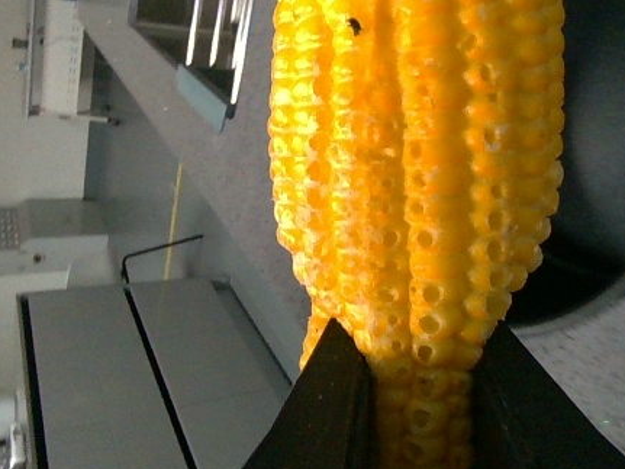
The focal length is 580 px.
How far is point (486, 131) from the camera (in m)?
0.077
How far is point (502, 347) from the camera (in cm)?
7.9
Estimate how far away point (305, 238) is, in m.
0.084
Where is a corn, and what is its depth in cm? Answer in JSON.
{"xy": [418, 119], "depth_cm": 7.7}
